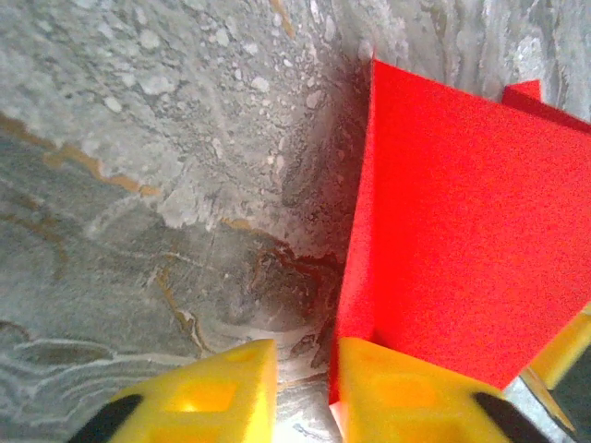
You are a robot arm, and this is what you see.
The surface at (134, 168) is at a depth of 7.0 cm.
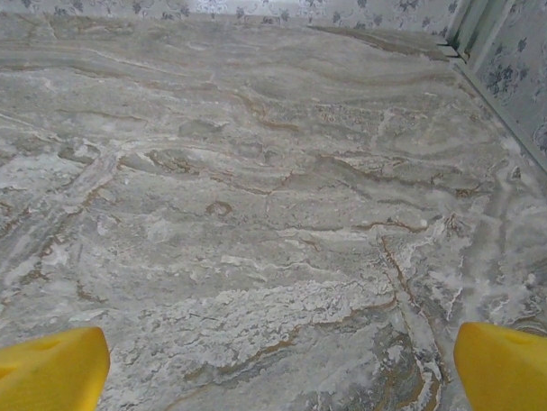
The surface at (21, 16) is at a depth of 35.2 cm.
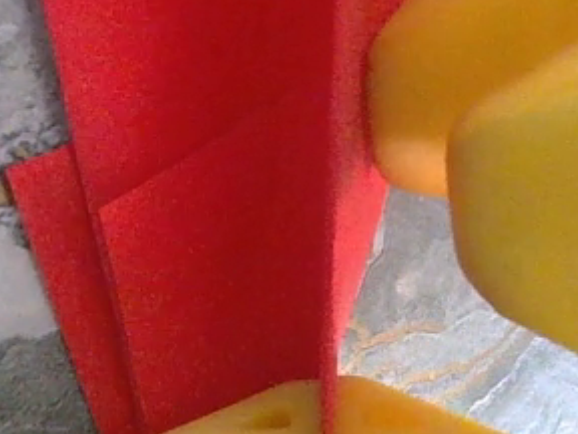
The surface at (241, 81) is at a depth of 8.8 cm.
